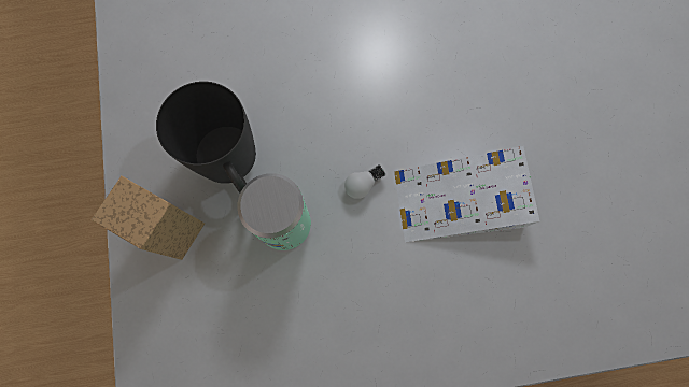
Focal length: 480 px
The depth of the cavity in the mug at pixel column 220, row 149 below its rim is 11.0cm.
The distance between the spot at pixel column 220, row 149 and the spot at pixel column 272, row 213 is 18.0cm.
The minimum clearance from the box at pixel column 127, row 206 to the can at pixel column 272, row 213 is 6.5cm.
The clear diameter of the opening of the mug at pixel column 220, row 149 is 9.1cm.
